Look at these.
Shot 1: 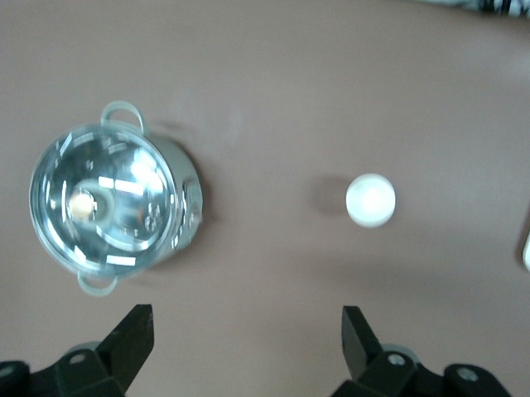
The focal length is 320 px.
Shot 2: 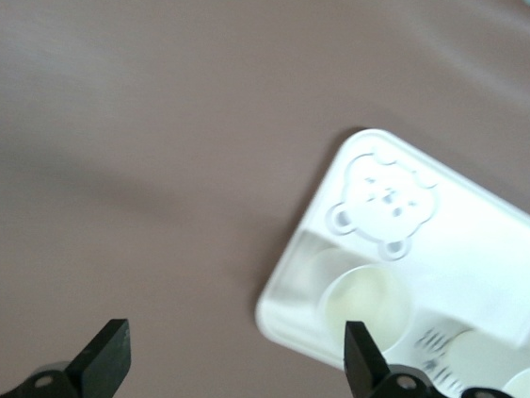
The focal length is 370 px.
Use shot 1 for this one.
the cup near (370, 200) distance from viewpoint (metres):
0.532
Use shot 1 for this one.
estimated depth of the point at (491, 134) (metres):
0.571
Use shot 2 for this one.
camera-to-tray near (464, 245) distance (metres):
0.374
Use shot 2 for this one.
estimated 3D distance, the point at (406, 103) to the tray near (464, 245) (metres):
0.157
